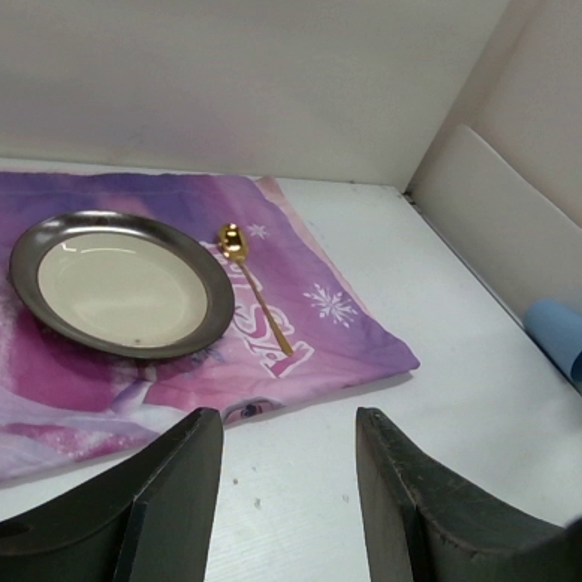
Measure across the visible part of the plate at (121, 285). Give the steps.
Physical size ≈ 22.1 cm
Edge pixels: (12, 252), (232, 315)
Size in the image = √((232 - 12)² + (315 - 252)²) = 229 px
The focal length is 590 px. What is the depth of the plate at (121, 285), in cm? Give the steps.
Distance = focal length · physical size / size in the image = 590 · 22.1 / 229 = 56.9 cm
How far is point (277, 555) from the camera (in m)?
0.485
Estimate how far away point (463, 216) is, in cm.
104.3
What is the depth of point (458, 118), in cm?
102.7
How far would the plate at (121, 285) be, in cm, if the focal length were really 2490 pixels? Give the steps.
Distance = focal length · physical size / size in the image = 2490 · 22.1 / 229 = 240.3 cm
